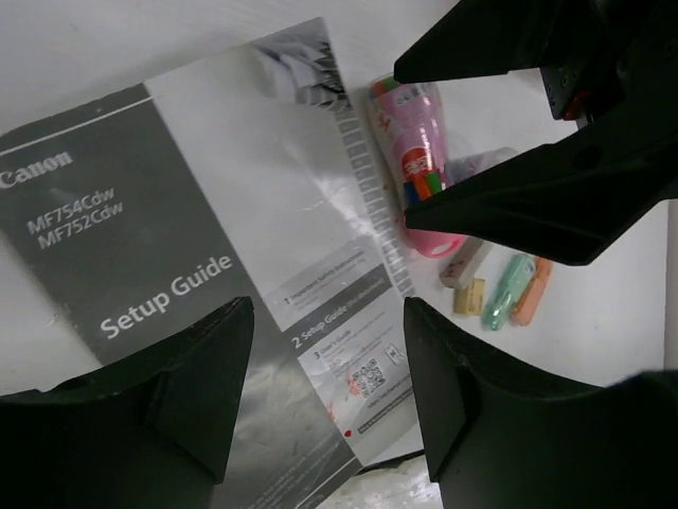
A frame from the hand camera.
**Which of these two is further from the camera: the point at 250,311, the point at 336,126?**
The point at 336,126.

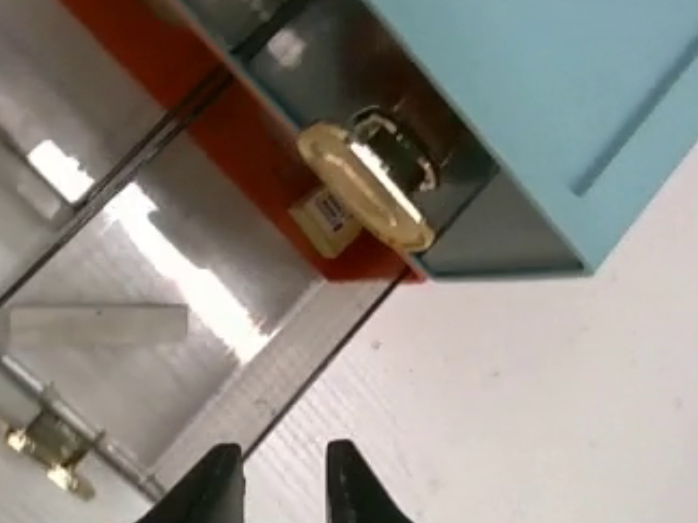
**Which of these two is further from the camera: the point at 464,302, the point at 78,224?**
The point at 464,302.

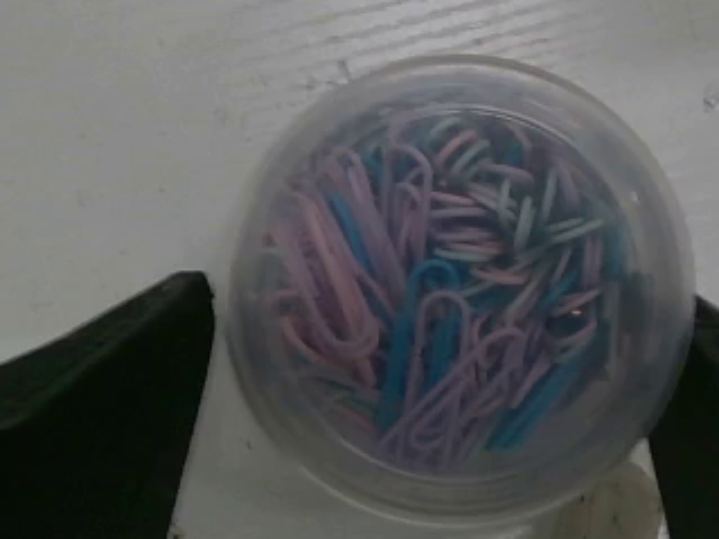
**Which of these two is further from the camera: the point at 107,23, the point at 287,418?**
The point at 107,23.

